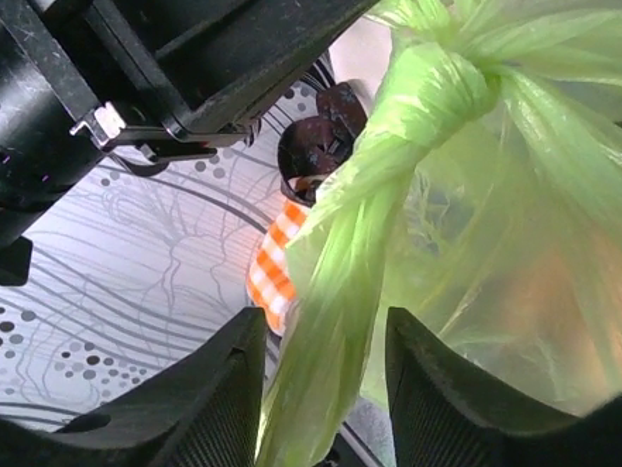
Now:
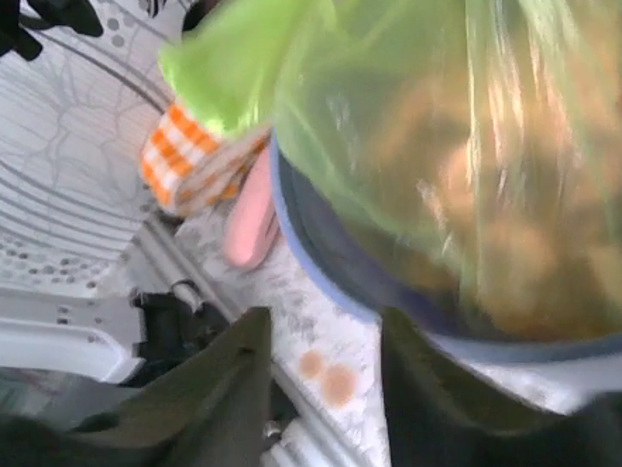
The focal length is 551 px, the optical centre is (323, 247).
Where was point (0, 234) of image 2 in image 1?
[126, 365]
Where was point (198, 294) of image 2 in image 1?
hidden
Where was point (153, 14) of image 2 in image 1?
[249, 143]
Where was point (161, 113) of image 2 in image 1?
[263, 232]
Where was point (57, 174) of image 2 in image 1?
[172, 302]
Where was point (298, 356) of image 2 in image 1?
out of view
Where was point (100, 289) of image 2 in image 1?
hidden
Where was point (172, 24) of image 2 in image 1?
[268, 150]
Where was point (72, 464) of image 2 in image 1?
on the gripper
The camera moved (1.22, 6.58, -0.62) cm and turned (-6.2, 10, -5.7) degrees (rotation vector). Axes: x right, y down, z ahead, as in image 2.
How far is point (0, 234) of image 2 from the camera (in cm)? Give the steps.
Same point in image 1: (126, 365)
Lens distortion: small
Without the rotation = (126, 365) rotated by (6.2, -10, 5.7) degrees = (5, 285)
Parallax in y = 285 - 234 = 51 px
Pixels from centre = 285 - 247 = 38 px
Depth = (focal length · move down - pixels from centre · move ahead) / parallax = (551 · 6.58 - 38 · (-0.62)) / 51 = (3625.58 - (-23.56)) / 51 = 3649.14 / 51 = 71.6 cm
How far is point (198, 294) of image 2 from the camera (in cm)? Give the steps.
Same point in image 1: hidden, so can't triangulate
Estimated depth ≈ 69.2 cm
